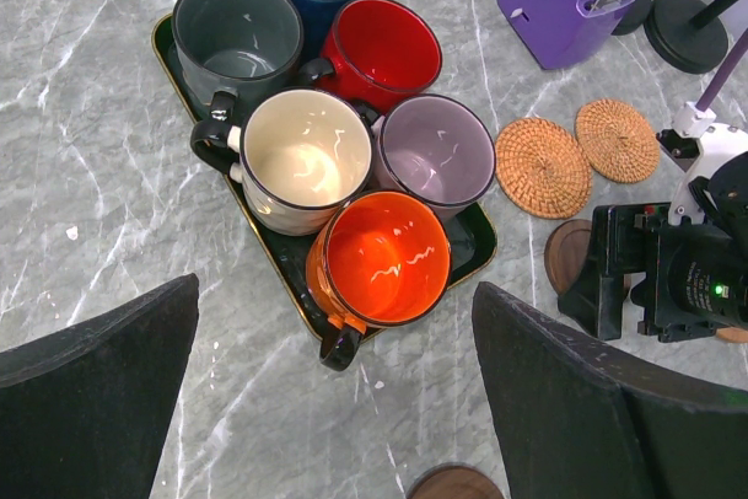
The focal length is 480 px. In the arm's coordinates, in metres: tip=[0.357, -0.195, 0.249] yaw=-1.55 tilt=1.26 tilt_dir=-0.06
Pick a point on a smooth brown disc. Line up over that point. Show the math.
Smooth brown disc: at (455, 494)
Going straight down, the gripper lands at: (269, 363)
Error right in the picture ~ 0.144 m
Error up in the picture ~ -0.091 m
Picture right, in the arm's axes = (cos(yaw), sin(yaw)) = (cos(-1.55), sin(-1.55)) = (0.021, -1.000)
Picture up, in the arm's axes = (-sin(yaw), cos(yaw)) = (1.000, 0.021)
Move = error right * picture right + error up * picture up = 0.144 * (0.021, -1.000) + (-0.091) * (1.000, 0.021) = (-0.088, -0.146) m
New position = tip + move = (0.357, -0.195) + (-0.088, -0.146) = (0.269, -0.341) m
Length of the move = sqrt((-0.088)**2 + (-0.146)**2) = 0.170 m
Lined up before the move (within 0.02 m)? 0.170 >= 0.02, so no
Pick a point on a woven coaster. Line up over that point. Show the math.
Woven coaster: at (544, 173)
Going straight down, the gripper lands at: (269, 363)
Error right in the picture ~ 0.250 m
Error up in the picture ~ 0.186 m
Picture right, in the arm's axes = (cos(yaw), sin(yaw)) = (cos(-1.55), sin(-1.55)) = (0.021, -1.000)
Picture up, in the arm's axes = (-sin(yaw), cos(yaw)) = (1.000, 0.021)
Move = error right * picture right + error up * picture up = 0.250 * (0.021, -1.000) + 0.186 * (1.000, 0.021) = (0.191, -0.246) m
New position = tip + move = (0.357, -0.195) + (0.191, -0.246) = (0.548, -0.441) m
Length of the move = sqrt(0.191**2 + (-0.246)**2) = 0.311 m
Lined up before the move (within 0.02 m)? 0.311 >= 0.02, so no
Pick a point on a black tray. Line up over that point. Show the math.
Black tray: at (471, 232)
Going straight down, the gripper lands at: (269, 363)
Error right in the picture ~ 0.167 m
Error up in the picture ~ 0.117 m
Picture right, in the arm's axes = (cos(yaw), sin(yaw)) = (cos(-1.55), sin(-1.55)) = (0.021, -1.000)
Picture up, in the arm's axes = (-sin(yaw), cos(yaw)) = (1.000, 0.021)
Move = error right * picture right + error up * picture up = 0.167 * (0.021, -1.000) + 0.117 * (1.000, 0.021) = (0.121, -0.165) m
New position = tip + move = (0.357, -0.195) + (0.121, -0.165) = (0.478, -0.360) m
Length of the move = sqrt(0.121**2 + (-0.165)**2) = 0.205 m
Lined up before the move (within 0.02 m)? 0.205 >= 0.02, so no
